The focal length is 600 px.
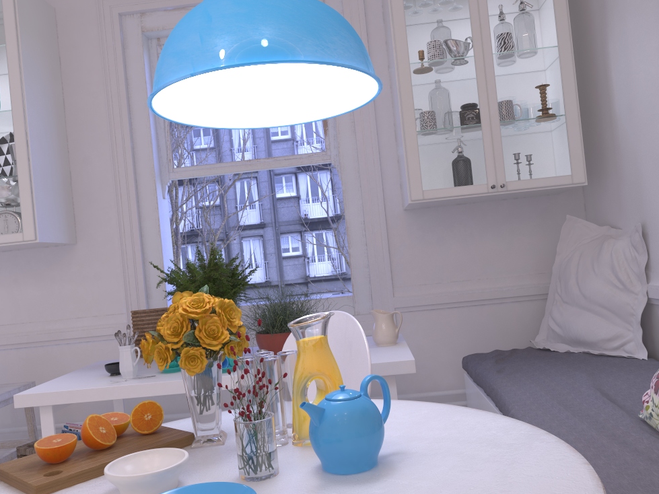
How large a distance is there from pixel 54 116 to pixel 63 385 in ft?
5.09

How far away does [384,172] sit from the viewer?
319 cm

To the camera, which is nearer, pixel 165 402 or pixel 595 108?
pixel 595 108

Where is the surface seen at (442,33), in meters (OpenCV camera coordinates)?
(0.53, -1.00, 2.80)

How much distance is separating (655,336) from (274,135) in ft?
7.04

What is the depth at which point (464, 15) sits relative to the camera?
2791mm

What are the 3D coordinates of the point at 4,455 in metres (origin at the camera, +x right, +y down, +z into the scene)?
(-1.53, 0.98, 2.80)

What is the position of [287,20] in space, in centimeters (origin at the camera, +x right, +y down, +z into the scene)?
(-9, -47, 123)

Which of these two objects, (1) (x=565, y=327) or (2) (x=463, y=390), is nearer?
(1) (x=565, y=327)

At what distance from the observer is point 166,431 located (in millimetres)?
1369

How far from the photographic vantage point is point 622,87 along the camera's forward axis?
8.45 feet

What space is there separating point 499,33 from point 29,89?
2.29 metres

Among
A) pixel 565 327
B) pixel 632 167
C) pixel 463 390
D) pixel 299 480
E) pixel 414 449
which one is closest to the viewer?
pixel 299 480

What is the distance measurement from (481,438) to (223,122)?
108cm

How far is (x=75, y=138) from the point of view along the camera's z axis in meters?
3.29

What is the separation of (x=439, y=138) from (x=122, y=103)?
175 centimetres

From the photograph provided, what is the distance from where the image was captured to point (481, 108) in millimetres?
2778

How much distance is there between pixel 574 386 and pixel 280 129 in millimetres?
2072

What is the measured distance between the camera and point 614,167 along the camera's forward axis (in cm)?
273

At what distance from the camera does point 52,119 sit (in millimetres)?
3151

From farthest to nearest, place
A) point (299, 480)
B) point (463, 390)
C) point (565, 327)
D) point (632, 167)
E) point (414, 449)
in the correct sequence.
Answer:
point (463, 390) → point (565, 327) → point (632, 167) → point (414, 449) → point (299, 480)

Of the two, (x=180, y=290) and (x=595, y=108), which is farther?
(x=595, y=108)

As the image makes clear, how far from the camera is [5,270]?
330 centimetres
